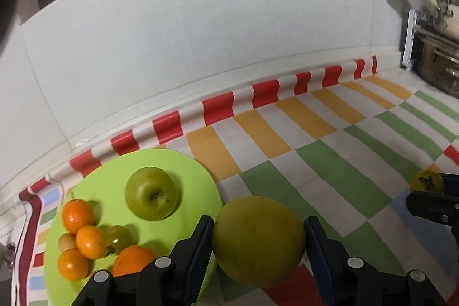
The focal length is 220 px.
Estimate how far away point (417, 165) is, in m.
0.213
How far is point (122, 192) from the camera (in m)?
0.216
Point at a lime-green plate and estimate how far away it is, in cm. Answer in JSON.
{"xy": [190, 172], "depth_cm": 21.4}
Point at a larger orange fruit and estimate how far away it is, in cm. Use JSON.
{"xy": [134, 260], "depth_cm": 12.5}
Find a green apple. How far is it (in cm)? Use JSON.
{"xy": [152, 193], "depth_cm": 16.8}
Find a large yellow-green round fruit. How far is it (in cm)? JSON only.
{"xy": [258, 241], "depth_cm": 9.0}
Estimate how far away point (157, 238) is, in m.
0.175
